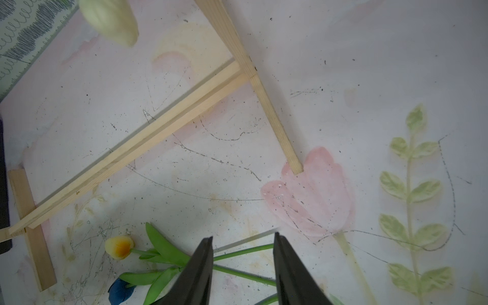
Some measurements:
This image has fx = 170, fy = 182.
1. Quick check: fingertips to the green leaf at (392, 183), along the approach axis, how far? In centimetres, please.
about 9.1 centimetres
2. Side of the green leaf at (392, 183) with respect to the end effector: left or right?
right
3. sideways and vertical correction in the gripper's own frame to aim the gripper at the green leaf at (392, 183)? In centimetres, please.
16.5 centimetres right; 2.8 centimetres down
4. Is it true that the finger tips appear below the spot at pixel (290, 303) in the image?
no
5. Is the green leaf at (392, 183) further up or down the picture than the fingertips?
up
